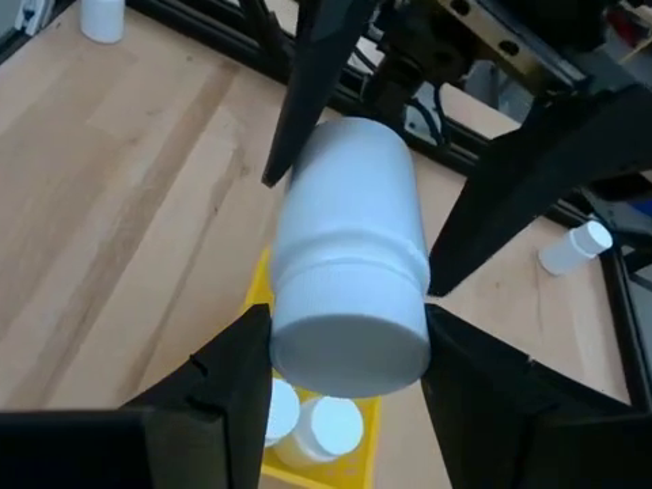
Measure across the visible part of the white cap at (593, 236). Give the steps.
Actual size ≈ 3.6 cm
Endpoints: (577, 246), (606, 230)
Size in the image = √((606 − 577)² + (246 − 230)²) = 33 px
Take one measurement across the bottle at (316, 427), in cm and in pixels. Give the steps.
Actual size ≈ 3.7 cm
Endpoints: (312, 400), (323, 463)
Size in the image = √((323 − 312)² + (463 − 400)²) = 64 px
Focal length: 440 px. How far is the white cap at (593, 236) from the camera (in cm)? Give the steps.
Distance = focal length × actual size / size in the image = 440 × 3.6 / 33 = 48.0 cm
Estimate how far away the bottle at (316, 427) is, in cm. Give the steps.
Distance = focal length × actual size / size in the image = 440 × 3.7 / 64 = 25.4 cm
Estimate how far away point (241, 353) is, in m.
0.077
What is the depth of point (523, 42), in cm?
13.1
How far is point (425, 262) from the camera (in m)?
0.101
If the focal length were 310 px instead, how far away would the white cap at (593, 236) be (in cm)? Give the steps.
Distance = focal length × actual size / size in the image = 310 × 3.6 / 33 = 33.8 cm
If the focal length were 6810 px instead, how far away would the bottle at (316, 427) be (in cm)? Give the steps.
Distance = focal length × actual size / size in the image = 6810 × 3.7 / 64 = 393.7 cm
